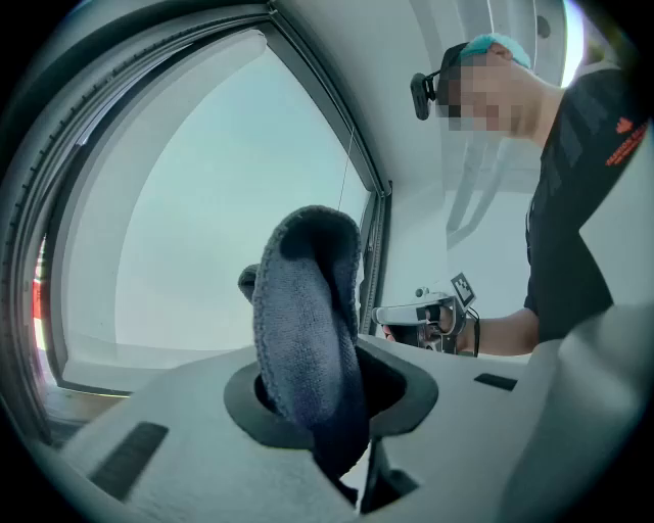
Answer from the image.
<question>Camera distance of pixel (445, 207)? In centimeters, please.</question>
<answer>58.5 centimeters</answer>
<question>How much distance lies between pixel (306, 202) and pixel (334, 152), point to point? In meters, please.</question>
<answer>0.260 meters</answer>
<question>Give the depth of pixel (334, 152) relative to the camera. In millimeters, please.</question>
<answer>511 millimeters</answer>
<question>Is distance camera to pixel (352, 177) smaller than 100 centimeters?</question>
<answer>yes</answer>
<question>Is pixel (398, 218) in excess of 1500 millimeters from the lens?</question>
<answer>no</answer>
